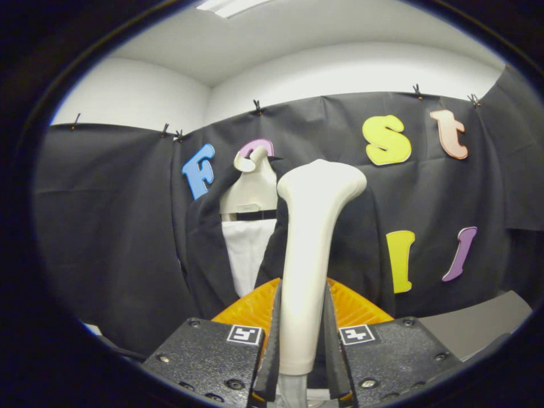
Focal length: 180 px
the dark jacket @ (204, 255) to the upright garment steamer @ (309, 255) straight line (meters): 0.250
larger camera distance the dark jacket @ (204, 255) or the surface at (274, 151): surface at (274, 151)
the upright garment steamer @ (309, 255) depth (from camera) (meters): 0.120
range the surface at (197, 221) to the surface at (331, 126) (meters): 0.634
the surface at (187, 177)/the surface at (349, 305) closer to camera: surface at (349, 305)
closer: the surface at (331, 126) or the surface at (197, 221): surface at (197, 221)
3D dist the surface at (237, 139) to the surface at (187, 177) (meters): 0.374
